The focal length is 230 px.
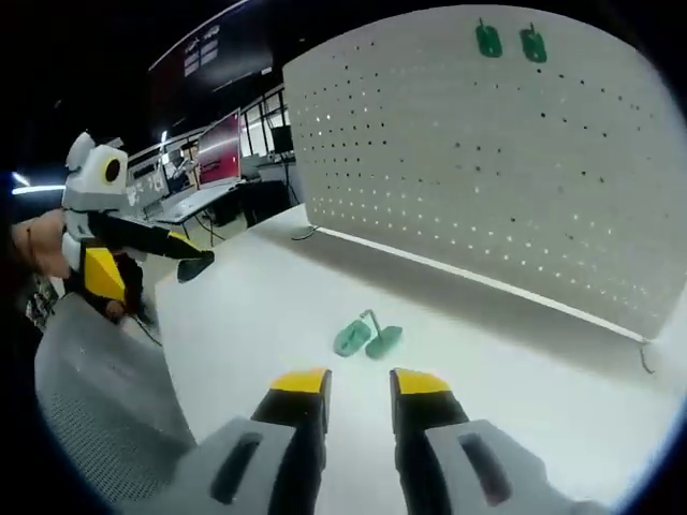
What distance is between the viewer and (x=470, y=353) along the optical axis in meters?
0.198

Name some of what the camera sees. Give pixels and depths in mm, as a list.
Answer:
- white table (515, 365): 172 mm

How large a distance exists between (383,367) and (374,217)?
9.33 inches

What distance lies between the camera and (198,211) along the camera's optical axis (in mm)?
497

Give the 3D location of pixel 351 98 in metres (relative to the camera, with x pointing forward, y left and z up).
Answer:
(0.268, 0.008, 0.242)

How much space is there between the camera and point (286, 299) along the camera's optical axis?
0.305 m

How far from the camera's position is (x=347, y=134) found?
0.310 m

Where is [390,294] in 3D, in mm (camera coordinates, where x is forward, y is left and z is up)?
(291, -43, -40)

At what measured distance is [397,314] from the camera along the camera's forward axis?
26.0 centimetres

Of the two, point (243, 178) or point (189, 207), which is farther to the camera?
point (243, 178)

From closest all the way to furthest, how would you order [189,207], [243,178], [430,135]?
[430,135], [189,207], [243,178]

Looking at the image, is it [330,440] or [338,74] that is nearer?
[330,440]

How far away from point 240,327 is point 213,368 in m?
0.070

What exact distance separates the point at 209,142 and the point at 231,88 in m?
5.124

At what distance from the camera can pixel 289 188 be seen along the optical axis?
7.664ft

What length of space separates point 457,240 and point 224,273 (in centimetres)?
40.5

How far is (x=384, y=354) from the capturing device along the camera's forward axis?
215mm

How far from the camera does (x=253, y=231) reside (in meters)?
0.543
